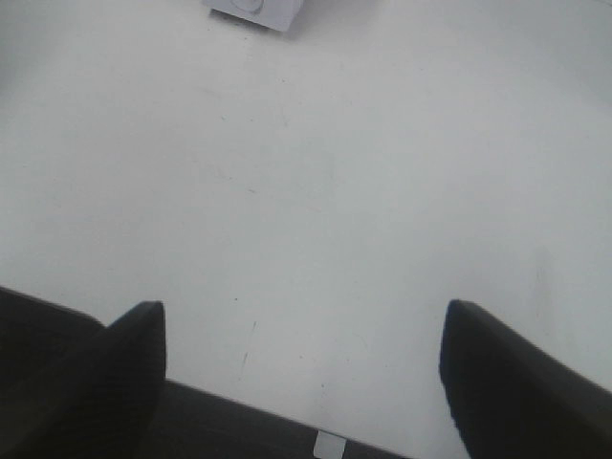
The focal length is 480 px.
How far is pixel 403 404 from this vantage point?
14.26 inches

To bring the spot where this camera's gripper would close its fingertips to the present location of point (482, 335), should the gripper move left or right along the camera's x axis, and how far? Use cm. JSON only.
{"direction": "right", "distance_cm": 3.6}

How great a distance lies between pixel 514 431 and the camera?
87 mm

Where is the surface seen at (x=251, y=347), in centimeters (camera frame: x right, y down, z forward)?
(-4.2, 10.4, 36.5)

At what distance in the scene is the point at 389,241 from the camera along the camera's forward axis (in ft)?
1.377

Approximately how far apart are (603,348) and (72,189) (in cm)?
46.5

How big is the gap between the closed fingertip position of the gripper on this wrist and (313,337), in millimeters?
262

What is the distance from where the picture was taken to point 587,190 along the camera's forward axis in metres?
0.480

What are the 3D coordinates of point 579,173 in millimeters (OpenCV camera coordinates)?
(277, -38, 487)

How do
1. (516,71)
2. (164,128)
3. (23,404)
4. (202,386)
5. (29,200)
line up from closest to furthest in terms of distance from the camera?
1. (23,404)
2. (202,386)
3. (29,200)
4. (164,128)
5. (516,71)

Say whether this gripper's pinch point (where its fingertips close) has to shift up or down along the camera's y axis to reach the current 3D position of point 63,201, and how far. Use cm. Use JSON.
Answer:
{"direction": "up", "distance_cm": 4.0}

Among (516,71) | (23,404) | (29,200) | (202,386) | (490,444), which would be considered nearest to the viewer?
(23,404)

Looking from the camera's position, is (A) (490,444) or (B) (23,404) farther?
(A) (490,444)

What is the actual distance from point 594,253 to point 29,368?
1.562ft

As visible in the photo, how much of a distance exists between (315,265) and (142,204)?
0.154 m

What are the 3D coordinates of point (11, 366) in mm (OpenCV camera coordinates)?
(-200, 105, 328)

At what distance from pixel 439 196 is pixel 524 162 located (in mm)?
106

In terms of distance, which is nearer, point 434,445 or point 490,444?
point 490,444

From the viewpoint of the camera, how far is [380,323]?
0.387 meters

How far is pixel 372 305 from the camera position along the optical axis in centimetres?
39.2

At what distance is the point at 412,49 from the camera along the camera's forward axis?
52.7 centimetres

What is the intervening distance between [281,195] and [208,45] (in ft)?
0.601

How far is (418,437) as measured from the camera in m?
0.354

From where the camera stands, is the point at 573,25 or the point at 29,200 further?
the point at 573,25

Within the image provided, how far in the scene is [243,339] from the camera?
1.202 ft

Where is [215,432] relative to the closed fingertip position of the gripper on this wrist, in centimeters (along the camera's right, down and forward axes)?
(-6.2, 12.1, 21.2)

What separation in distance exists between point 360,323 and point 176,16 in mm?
359
